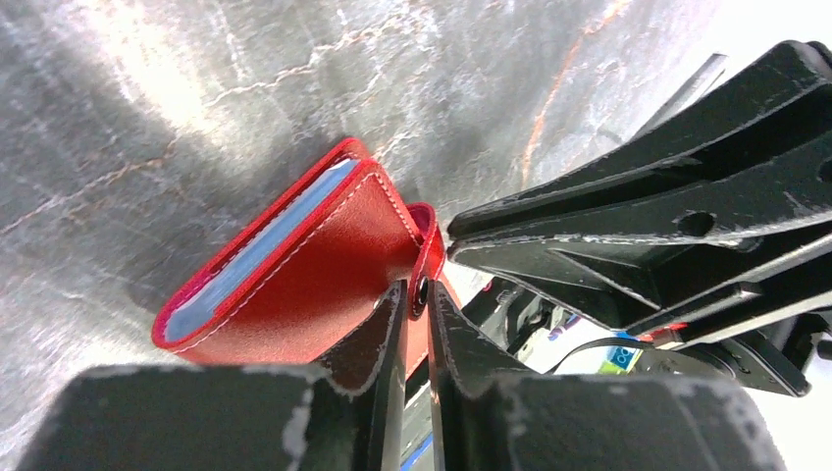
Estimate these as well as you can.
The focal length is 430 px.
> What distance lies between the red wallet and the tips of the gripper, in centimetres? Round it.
3 cm.
